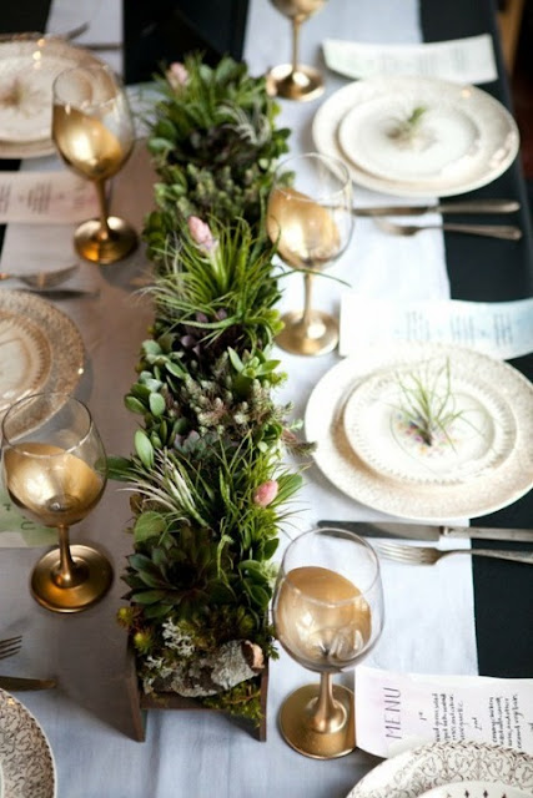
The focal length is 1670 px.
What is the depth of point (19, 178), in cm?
207.6
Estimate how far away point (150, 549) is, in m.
1.528
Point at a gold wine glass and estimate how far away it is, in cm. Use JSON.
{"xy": [326, 632], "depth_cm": 141.6}
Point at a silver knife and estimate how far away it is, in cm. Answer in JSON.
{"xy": [444, 208], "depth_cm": 201.1}
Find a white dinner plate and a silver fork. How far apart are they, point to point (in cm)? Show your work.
White dinner plate: pixel (430, 168), depth ≈ 205.3 cm
Silver fork: pixel (452, 228), depth ≈ 199.3 cm
Difference across the image ≈ 8.3 cm
Depth difference = 205.3 − 199.3 = 6.0 cm
Total distance = √(difference across the image² + depth difference²) = √(8.3² + 6.0²) = 10.2 cm
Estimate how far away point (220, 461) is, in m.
1.574
